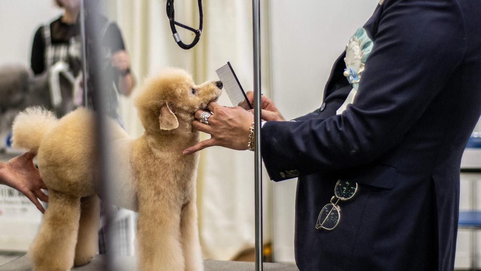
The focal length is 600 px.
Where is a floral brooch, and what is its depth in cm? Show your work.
Position in the image: (356, 63)
Endpoints: (340, 113), (363, 28)
Size in the image = sqrt((363 - 340)^2 + (113 - 28)^2) = 88 px
Actual size ≈ 17.0 cm
Depth = focal length * actual size / size in the image = 600 * 17.0 / 88 = 115.9 cm
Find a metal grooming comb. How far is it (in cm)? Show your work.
Position in the image: (233, 86)
Endpoints: (221, 66), (245, 109)
Size in the image = sqrt((245 - 221)^2 + (109 - 66)^2) = 49 px
Actual size ≈ 10.0 cm
Depth = focal length * actual size / size in the image = 600 * 10.0 / 49 = 122.4 cm
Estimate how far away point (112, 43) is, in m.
1.22
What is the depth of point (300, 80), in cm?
147.5
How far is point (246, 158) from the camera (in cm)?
140.9
